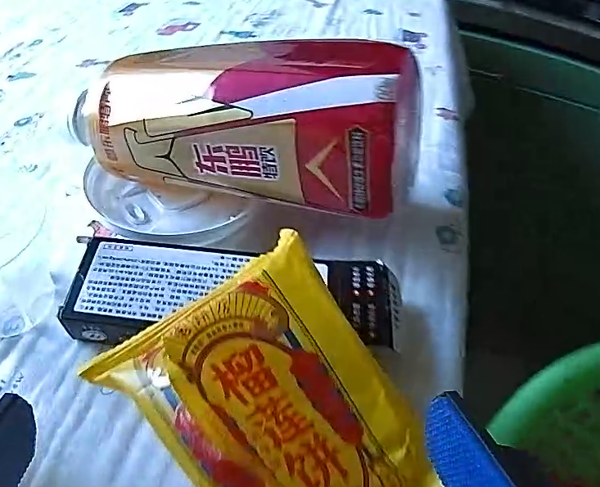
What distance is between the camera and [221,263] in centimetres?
20.2

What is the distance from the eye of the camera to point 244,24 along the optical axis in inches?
17.00

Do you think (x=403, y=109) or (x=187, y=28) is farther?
(x=187, y=28)

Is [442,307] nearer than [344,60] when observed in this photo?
No

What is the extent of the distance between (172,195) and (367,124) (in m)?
0.12

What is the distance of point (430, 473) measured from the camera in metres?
0.15

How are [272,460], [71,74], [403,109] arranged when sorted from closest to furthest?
[272,460], [403,109], [71,74]

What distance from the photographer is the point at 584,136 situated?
2.190 ft

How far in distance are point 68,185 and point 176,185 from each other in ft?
0.27

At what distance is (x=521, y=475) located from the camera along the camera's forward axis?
7.8 cm

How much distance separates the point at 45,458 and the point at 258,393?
8.6 cm

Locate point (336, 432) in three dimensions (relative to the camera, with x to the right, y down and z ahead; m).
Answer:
(0.012, 0.058, 0.148)

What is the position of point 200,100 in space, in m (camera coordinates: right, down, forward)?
(-0.038, -0.057, 0.192)

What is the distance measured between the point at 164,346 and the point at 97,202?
11.9cm

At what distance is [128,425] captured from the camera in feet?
0.55

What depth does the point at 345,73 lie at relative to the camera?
0.573 feet

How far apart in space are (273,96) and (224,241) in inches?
3.24

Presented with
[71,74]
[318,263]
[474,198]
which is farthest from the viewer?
[474,198]

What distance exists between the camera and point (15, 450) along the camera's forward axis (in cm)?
8.8

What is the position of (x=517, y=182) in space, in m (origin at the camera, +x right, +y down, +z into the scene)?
(0.355, -0.098, 0.760)

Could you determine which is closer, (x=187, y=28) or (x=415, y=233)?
(x=415, y=233)

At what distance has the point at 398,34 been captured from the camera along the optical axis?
1.419 feet

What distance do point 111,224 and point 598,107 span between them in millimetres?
694
